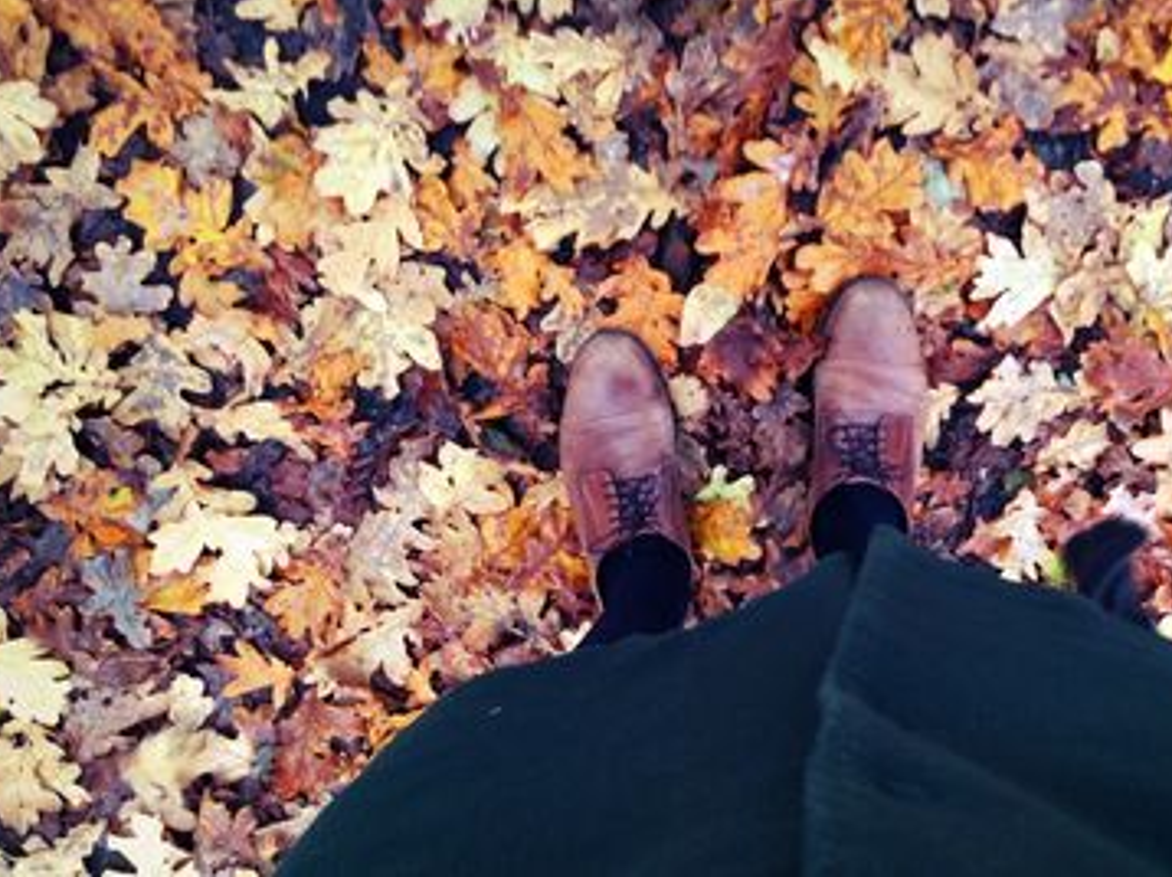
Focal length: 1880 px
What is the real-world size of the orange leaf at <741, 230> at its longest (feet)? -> Roughly 0.4 feet.
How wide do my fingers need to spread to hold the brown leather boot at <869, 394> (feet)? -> Roughly 0.3 feet.
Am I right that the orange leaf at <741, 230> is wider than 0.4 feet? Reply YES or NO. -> NO.
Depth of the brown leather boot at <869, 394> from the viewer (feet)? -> Roughly 5.6 feet.
